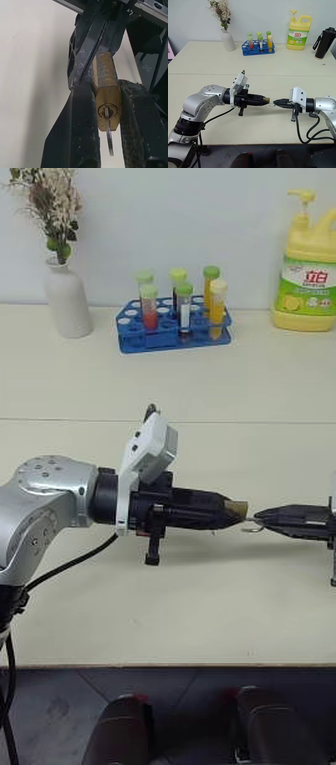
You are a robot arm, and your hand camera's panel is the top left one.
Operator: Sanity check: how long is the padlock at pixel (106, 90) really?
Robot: 3.6 centimetres
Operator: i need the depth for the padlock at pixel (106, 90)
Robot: 8.3 centimetres
